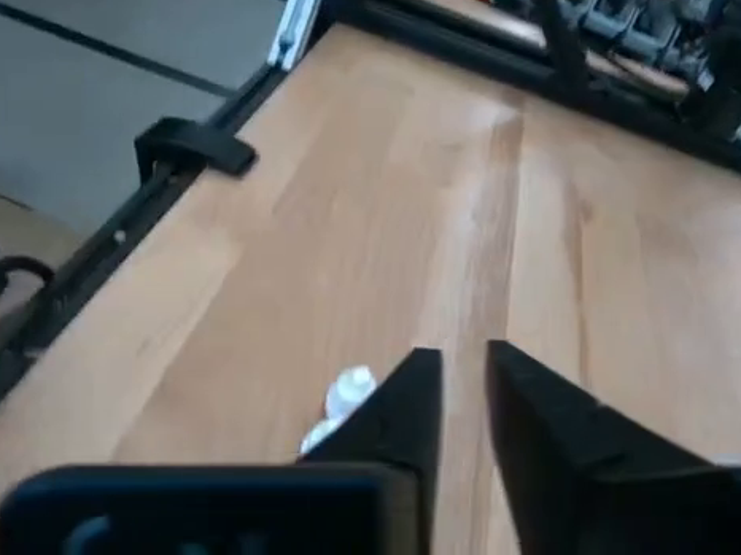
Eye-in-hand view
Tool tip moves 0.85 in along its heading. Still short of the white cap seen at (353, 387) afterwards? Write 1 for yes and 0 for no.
1

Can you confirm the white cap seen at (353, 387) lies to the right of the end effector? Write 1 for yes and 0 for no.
0

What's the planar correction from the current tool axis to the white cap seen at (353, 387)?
left by 1.2 in, down by 1.7 in

